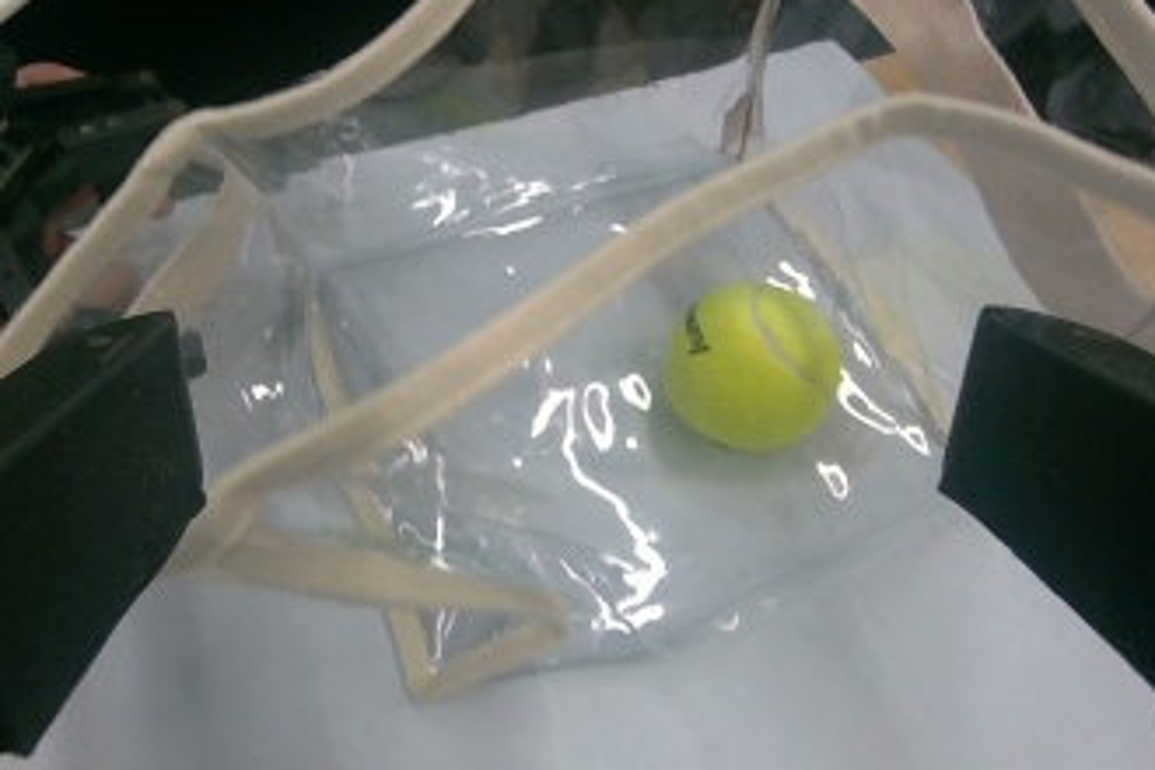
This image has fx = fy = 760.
the yellow-green tennis ball at column 754, row 362_width: 0.066 metres
3D distance between the white bench at column 757, row 701 and the yellow-green tennis ball at column 754, row 362: 0.122 metres
